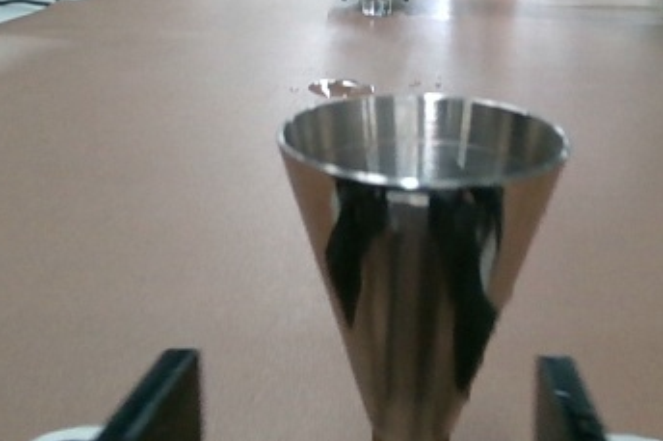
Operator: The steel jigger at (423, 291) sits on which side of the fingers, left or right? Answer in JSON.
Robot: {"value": "right"}
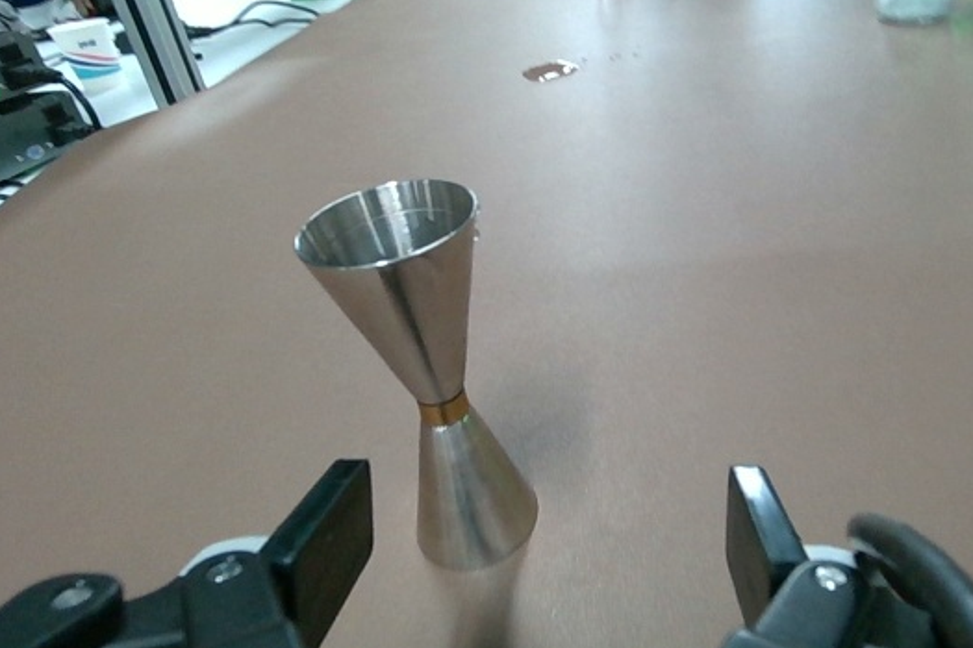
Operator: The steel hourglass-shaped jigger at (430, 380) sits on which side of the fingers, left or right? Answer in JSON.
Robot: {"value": "left"}
